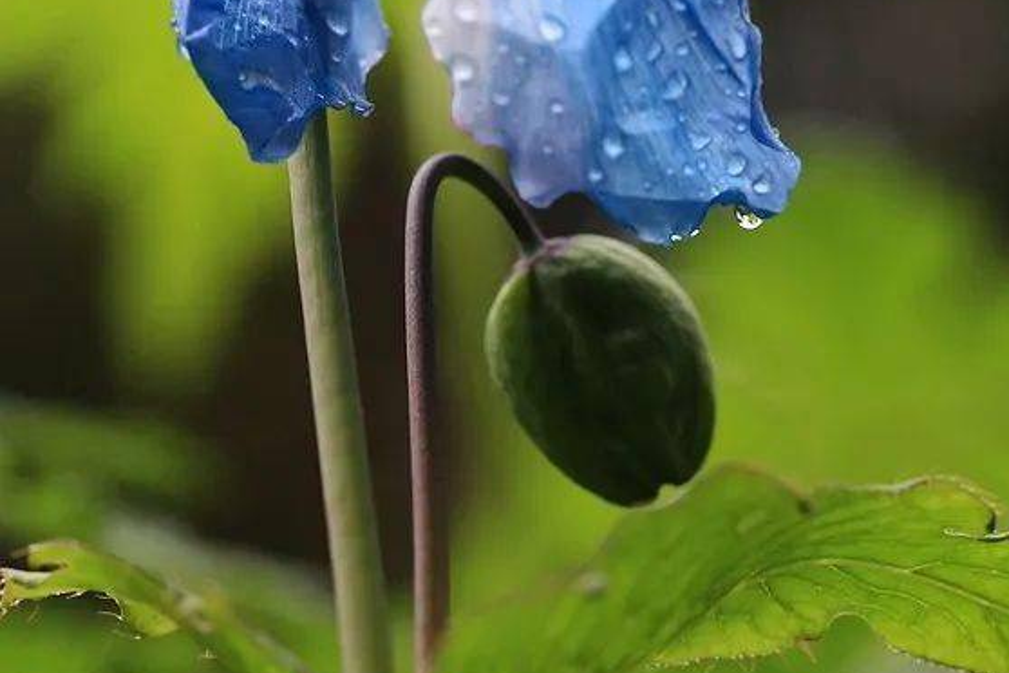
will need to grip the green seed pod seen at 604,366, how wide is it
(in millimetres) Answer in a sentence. To fit around the green seed pod seen at 604,366, the fingers should spread 21 millimetres.
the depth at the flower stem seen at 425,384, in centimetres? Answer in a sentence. The range from the camera to the flower stem seen at 425,384 is 29.4 centimetres.
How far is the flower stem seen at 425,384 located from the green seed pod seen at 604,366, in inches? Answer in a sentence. From the flower stem seen at 425,384 to the green seed pod seen at 604,366 it is 0.8 inches.
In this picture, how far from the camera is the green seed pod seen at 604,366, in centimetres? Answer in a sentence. The camera sees the green seed pod seen at 604,366 at a depth of 30.4 centimetres.
